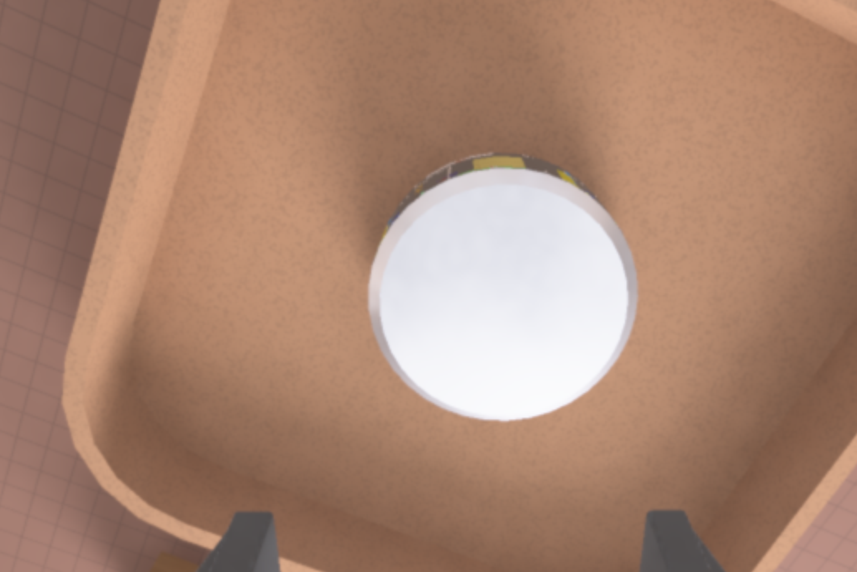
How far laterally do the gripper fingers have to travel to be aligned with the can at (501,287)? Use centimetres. 1.3 centimetres to the right
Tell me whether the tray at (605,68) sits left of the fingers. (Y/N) N
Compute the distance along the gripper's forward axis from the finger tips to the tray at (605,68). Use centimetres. 10.9 centimetres
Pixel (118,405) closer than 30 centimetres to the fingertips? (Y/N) Y
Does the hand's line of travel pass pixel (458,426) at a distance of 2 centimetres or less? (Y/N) N
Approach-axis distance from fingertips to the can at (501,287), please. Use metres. 0.073 metres
